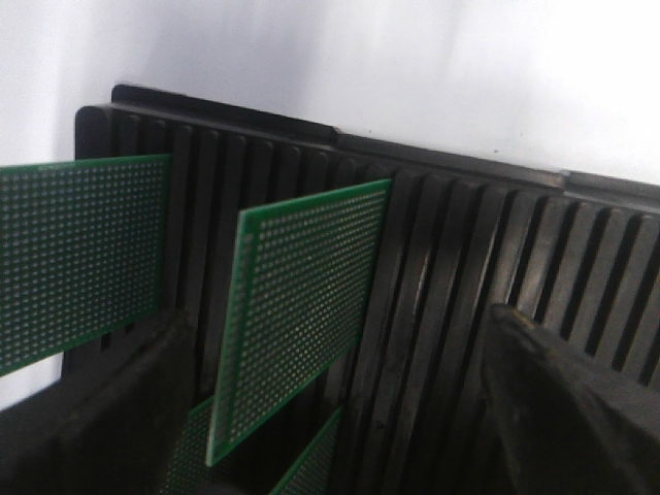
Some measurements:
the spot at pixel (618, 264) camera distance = 158 millimeters.
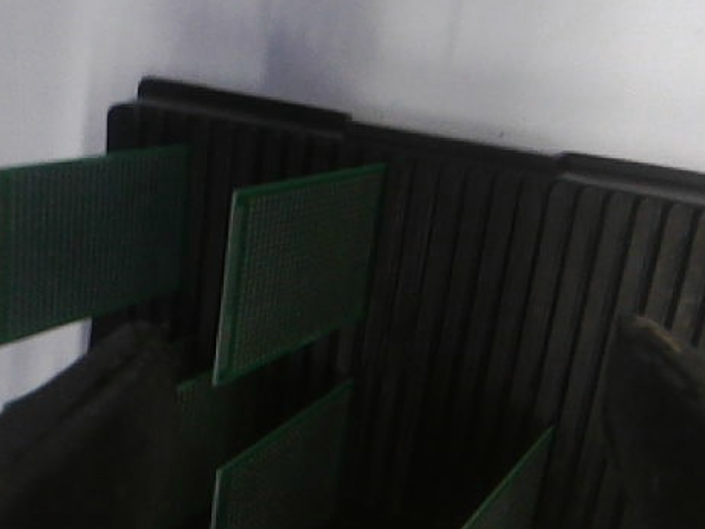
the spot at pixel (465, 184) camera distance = 258 millimeters.
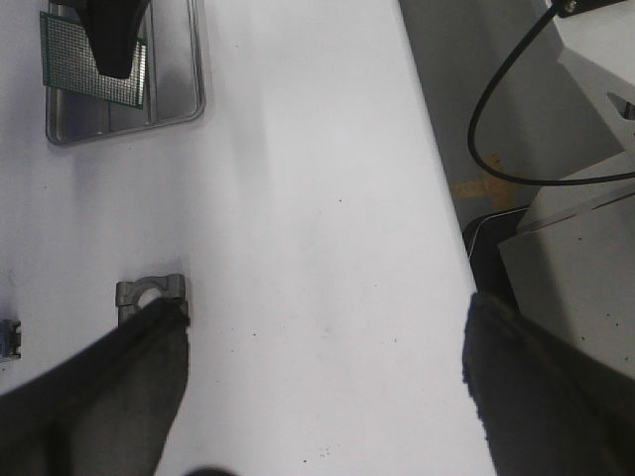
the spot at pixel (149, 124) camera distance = 422 millimeters.
